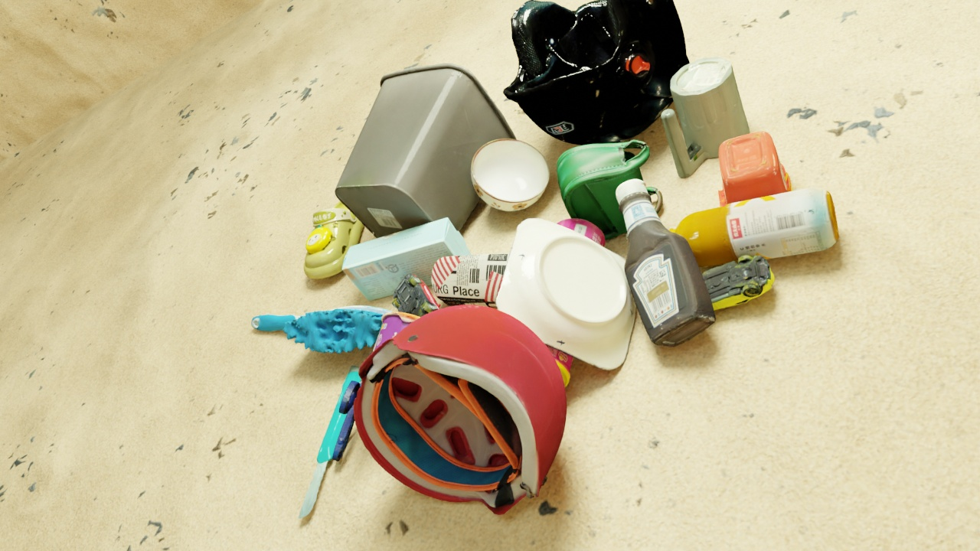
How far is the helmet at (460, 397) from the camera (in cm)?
71.4
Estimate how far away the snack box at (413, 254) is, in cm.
101.5
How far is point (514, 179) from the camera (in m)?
1.00
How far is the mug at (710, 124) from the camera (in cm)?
91.4
